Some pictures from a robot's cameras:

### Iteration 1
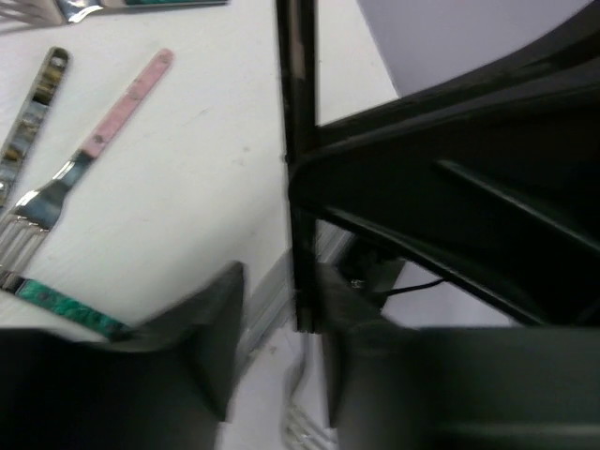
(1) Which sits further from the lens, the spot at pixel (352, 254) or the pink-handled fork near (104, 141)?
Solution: the spot at pixel (352, 254)
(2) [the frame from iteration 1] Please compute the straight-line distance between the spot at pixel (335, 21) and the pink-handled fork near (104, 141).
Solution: 361 millimeters

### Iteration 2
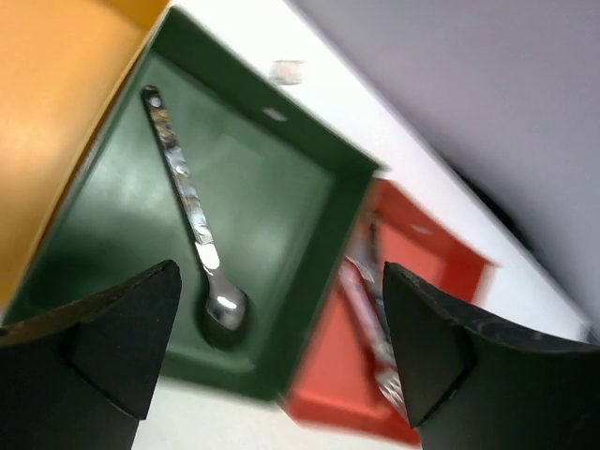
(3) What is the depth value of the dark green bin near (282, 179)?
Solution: 311 millimeters
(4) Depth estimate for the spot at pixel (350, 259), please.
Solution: 345 millimeters

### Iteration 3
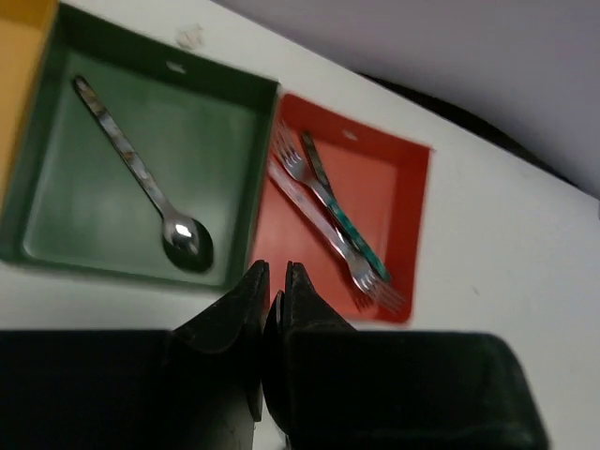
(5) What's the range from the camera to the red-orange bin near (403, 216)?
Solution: 436 millimeters
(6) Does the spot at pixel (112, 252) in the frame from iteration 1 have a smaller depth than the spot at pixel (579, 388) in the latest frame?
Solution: yes
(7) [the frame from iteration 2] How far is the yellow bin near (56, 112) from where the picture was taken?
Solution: 225 millimeters
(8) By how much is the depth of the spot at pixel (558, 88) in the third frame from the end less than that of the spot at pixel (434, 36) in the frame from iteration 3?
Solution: 298 millimeters
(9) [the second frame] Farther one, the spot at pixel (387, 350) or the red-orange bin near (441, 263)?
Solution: the red-orange bin near (441, 263)
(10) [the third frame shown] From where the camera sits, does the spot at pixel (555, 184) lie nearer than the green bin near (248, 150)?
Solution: no
